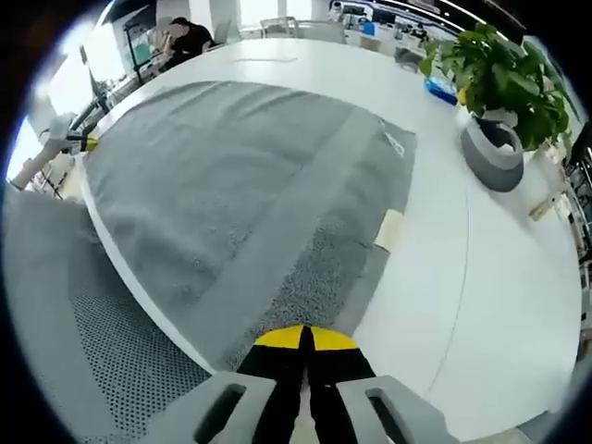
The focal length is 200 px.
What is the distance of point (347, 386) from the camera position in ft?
0.178

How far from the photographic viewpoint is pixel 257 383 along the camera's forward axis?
2.14 inches

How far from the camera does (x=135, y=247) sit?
0.119 m

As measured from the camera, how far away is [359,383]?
55 millimetres

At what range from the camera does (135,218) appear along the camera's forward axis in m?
0.128

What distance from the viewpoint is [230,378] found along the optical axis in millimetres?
54
